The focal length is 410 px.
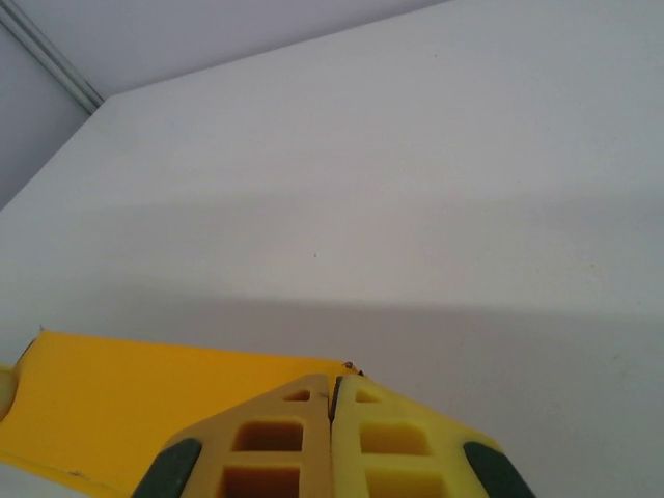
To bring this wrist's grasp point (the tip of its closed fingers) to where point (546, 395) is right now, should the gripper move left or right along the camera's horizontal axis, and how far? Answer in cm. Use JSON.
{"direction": "right", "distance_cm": 9.0}

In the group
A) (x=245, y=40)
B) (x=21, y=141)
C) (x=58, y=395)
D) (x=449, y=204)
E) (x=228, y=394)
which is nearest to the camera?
(x=228, y=394)

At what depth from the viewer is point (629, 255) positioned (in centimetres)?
19.4

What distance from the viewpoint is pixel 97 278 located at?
0.367 meters

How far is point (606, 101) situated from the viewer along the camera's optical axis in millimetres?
259

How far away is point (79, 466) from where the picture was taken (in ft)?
0.407

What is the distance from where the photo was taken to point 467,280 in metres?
0.220

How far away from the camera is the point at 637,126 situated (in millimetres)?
238

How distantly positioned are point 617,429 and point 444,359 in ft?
0.237

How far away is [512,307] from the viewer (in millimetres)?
201

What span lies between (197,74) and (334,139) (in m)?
0.369

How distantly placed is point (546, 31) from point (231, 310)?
1.094ft

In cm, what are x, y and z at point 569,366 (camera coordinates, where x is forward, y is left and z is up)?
(17.5, -10.2, -5.2)

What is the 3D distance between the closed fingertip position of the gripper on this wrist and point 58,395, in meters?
0.109

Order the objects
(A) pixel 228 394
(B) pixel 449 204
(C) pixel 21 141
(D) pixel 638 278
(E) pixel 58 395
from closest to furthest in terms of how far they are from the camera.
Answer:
(A) pixel 228 394 < (E) pixel 58 395 < (D) pixel 638 278 < (B) pixel 449 204 < (C) pixel 21 141

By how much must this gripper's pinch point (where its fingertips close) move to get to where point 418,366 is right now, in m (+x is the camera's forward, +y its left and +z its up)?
(0.108, -0.041, -0.023)

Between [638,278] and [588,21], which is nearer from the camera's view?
[638,278]

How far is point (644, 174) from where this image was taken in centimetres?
21.7

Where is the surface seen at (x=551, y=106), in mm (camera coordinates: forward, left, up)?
(275, -149, 97)

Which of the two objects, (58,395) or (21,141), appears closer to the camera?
(58,395)

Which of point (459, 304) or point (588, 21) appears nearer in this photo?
point (459, 304)

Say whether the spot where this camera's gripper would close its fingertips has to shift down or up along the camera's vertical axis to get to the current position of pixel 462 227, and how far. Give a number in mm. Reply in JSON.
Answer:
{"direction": "up", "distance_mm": 48}

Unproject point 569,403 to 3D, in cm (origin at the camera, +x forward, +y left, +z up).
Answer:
(16.7, -9.8, -6.4)

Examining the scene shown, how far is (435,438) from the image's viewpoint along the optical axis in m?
0.066

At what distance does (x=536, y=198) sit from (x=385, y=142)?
0.129 meters

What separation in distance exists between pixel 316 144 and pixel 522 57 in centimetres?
18.0

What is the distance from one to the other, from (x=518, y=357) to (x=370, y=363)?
0.072 metres
